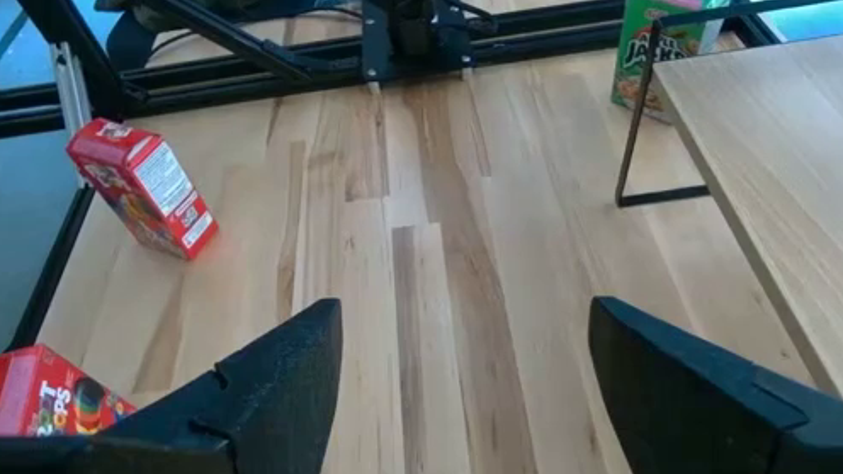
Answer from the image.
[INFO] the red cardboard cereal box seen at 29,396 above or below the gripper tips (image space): below
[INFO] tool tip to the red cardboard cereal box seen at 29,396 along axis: 15.6 cm
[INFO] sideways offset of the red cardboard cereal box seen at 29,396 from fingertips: left 22.9 cm
